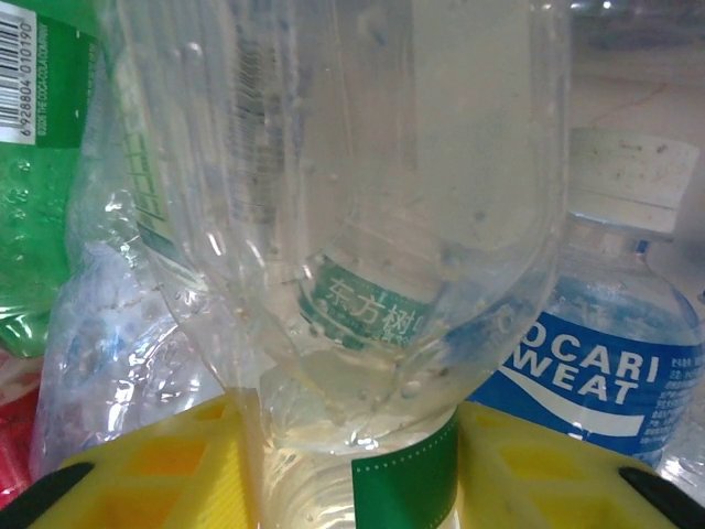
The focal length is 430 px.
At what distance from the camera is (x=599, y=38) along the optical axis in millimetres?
129

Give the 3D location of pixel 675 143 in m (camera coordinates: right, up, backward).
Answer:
(0.072, 0.027, -0.095)

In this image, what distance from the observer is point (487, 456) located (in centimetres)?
6.7

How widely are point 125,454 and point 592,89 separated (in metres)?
0.15

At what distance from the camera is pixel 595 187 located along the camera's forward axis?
100 millimetres

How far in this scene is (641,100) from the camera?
0.13 meters

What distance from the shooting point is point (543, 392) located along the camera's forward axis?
0.313ft

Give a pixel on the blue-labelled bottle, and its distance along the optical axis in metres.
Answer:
[617, 376], 0.091 metres

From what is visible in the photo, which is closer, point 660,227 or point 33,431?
point 660,227

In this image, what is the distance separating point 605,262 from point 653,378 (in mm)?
28

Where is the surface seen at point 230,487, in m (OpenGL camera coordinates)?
(-0.018, -0.034, -0.065)

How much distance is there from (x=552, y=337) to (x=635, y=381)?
1.8cm

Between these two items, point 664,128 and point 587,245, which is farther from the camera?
point 664,128

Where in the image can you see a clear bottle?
(364,220)

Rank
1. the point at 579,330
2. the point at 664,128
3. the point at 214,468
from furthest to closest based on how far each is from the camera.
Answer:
the point at 664,128, the point at 579,330, the point at 214,468

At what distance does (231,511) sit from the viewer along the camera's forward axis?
0.216ft

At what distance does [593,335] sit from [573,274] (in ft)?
0.05

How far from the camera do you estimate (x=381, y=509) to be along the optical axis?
64 mm

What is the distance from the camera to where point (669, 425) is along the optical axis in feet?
0.32
